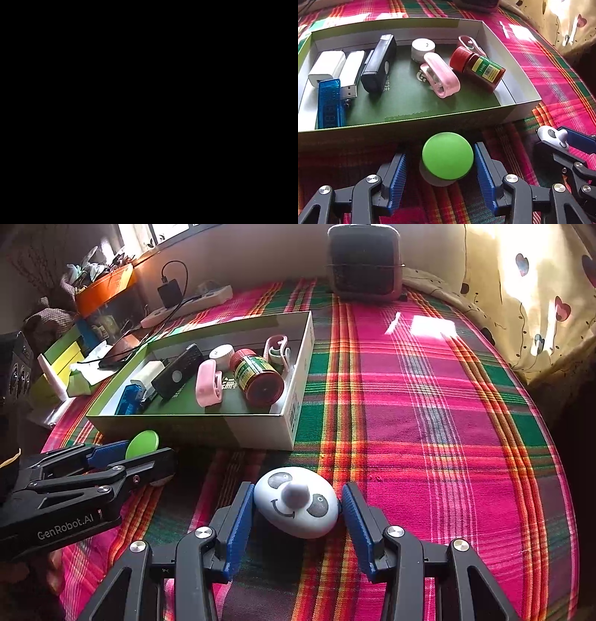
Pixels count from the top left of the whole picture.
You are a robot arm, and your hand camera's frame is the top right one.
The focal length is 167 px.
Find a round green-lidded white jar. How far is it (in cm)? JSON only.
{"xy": [447, 159], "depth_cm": 10.0}
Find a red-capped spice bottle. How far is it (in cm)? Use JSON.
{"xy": [477, 68], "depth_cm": 16.2}
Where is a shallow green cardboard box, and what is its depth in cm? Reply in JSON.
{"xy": [392, 128], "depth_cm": 10.7}
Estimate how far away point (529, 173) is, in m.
0.132
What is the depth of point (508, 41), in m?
0.275
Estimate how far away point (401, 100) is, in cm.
15.6
